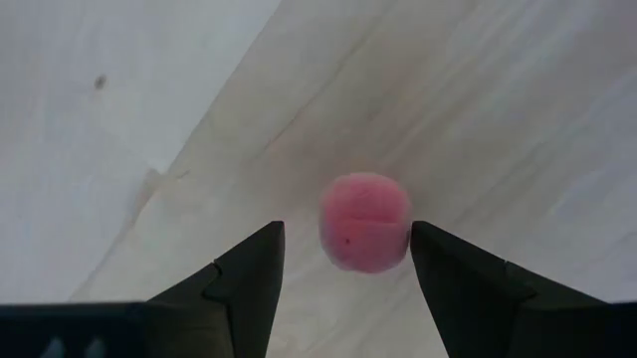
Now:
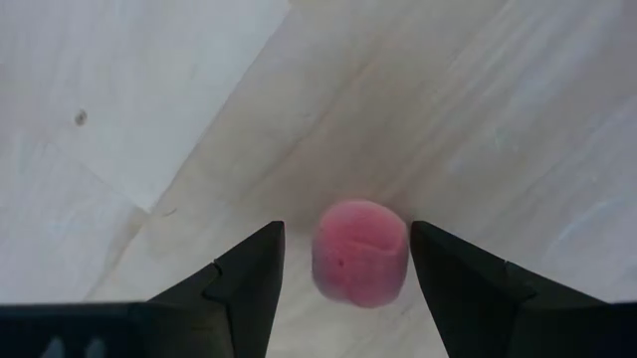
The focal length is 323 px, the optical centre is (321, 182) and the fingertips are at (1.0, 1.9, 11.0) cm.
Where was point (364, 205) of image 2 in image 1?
[367, 178]
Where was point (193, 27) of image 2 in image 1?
out of view
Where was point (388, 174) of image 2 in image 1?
[389, 143]
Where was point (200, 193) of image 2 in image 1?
[211, 157]
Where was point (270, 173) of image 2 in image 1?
[277, 140]
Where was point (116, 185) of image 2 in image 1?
[133, 149]
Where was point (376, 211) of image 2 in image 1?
[378, 184]
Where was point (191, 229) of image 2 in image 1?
[203, 191]
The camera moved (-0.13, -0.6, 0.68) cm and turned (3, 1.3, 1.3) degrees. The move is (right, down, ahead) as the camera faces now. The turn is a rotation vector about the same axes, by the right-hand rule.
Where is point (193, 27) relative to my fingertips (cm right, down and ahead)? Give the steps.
Match in image 1: out of view, so can't triangulate
Depth: about 9.9 cm
Right of the camera = (x - centre x) * depth / focal length = (193 - 321) * 9.9 / 323 = -3.9 cm
Down from the camera = (y - centre y) * depth / focal length = (27 - 182) * 9.9 / 323 = -4.8 cm
Offset = (right, down, depth) - fingertips = (-3.9, -4.8, 9.9) - (1.0, 1.9, 11.0) = (-4.9, -6.7, -1.1) cm
If I closed now, would that point be between the fingertips? no
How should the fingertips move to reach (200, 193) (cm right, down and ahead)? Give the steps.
Match in image 1: (211, 157)
Lens distortion: small
Without the rotation = (211, 157) rotated by (-3, -1.3, -1.3) degrees = (203, 176)
Parallax in y = 176 - 193 = -17 px
Pixels from centre = 176 - 182 = -6 px
Depth = (focal length * move down - pixels from centre * move ahead) / parallax = (323 * (-0.6) - (-6) * 0.68) / (-17) = (-193.8 - (-4.08)) / (-17) = -189.72 / (-17) = 11.2 cm
Right of the camera = (x - centre x) * depth / focal length = (200 - 321) * 11.2 / 323 = -4.2 cm
Down from the camera = (y - centre y) * depth / focal length = (193 - 182) * 11.2 / 323 = 0.4 cm
Offset = (right, down, depth) - fingertips = (-4.2, 0.4, 11.2) - (1.0, 1.9, 11.0) = (-5.2, -1.5, 0.2) cm
If I closed now, would that point be between the fingertips? no
